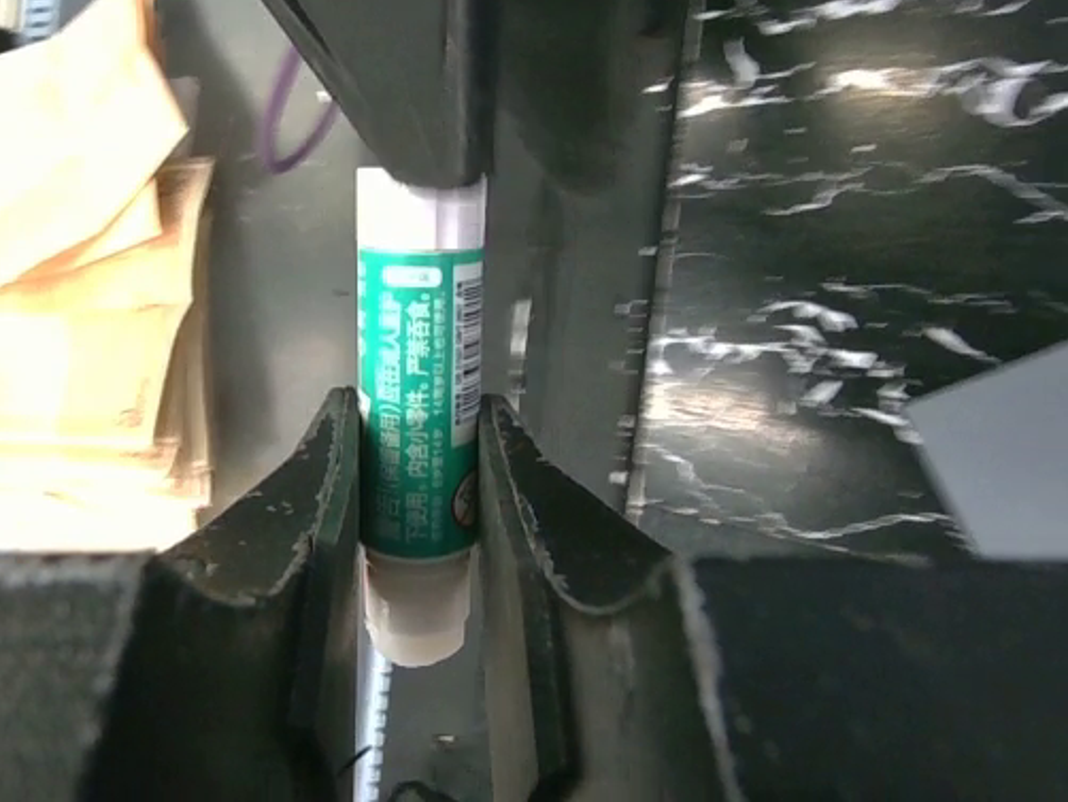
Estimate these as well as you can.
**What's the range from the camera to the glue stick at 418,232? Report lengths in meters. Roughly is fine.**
~0.12 m

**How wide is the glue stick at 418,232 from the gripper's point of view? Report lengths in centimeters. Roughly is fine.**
~2 cm

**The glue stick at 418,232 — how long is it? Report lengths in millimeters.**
~76 mm

